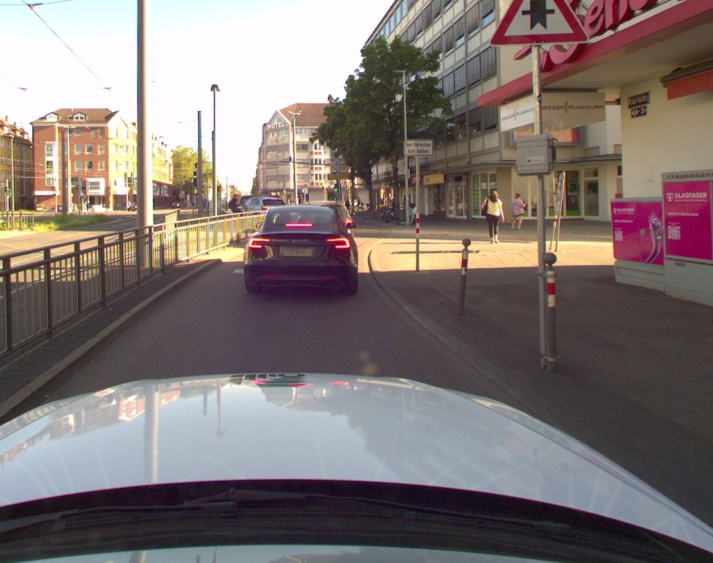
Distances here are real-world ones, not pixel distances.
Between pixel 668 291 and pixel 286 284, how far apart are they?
212 inches

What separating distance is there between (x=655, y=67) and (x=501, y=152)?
2005 centimetres

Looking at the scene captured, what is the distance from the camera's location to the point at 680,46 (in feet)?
21.3

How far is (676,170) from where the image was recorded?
7291 millimetres

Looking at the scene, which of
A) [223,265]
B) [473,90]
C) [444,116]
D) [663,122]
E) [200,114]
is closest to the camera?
[663,122]

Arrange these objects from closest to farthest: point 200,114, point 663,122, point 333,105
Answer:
point 663,122, point 200,114, point 333,105

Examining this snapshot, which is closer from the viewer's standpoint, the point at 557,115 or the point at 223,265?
the point at 557,115

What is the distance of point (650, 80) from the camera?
26.4 feet

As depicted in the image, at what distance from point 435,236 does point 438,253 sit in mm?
5860

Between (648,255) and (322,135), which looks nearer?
(648,255)

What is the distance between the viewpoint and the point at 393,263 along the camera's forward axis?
11.0 meters

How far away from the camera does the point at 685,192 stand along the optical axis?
23.6 ft

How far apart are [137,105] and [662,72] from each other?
9.29 meters

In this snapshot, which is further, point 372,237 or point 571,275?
point 372,237

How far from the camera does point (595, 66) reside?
23.9 ft

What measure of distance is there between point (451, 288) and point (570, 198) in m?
24.3

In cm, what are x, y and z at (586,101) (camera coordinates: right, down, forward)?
(390, -315, 870)

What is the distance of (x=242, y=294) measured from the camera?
23.4 ft

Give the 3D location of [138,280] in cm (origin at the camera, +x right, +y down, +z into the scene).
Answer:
(-352, 4, 702)

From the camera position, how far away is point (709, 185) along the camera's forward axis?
6878 millimetres

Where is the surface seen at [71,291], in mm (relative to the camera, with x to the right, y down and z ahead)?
(-3220, 161, 4810)

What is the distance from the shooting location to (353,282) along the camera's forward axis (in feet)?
25.1

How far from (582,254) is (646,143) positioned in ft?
16.7
